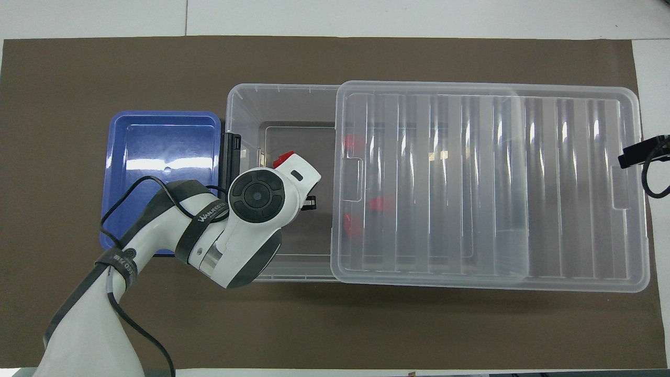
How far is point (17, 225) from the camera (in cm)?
84.7
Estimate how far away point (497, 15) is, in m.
0.91
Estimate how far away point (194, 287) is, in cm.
83.2
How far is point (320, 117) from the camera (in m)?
0.88
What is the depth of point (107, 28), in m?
0.92
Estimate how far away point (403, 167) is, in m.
0.76
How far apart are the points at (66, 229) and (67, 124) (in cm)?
25.7
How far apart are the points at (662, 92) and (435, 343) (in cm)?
82.8
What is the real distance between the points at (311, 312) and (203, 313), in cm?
24.7
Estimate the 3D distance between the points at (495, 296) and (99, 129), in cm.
103.1
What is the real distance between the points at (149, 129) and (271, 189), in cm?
58.5
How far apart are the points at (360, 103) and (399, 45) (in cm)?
29.2
